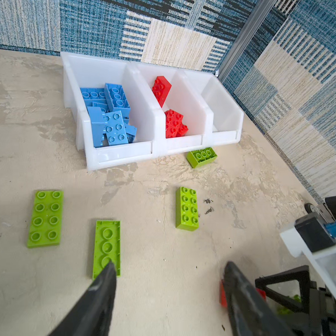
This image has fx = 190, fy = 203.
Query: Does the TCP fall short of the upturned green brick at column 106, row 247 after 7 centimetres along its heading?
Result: Yep.
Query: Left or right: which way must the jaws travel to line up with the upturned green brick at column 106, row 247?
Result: left
